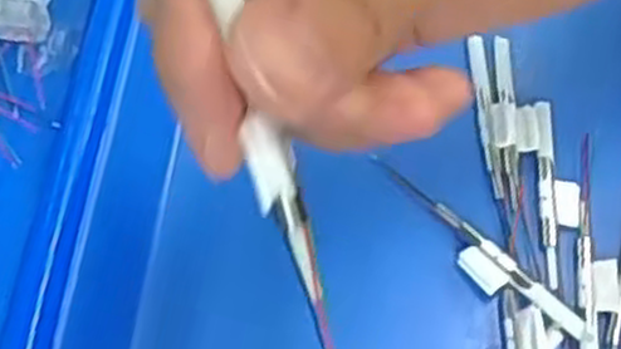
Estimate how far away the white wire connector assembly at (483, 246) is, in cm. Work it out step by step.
Endpoints: (383, 164), (585, 337)
Physical span ≈ 7.9 cm
Apparent span = √((585 - 383)² + (337 - 164)²) = 266 px
Focal length ≈ 970 px
Distance from the camera = focal length · physical span / apparent span = 970 · 7.9 / 266 = 28.8 cm
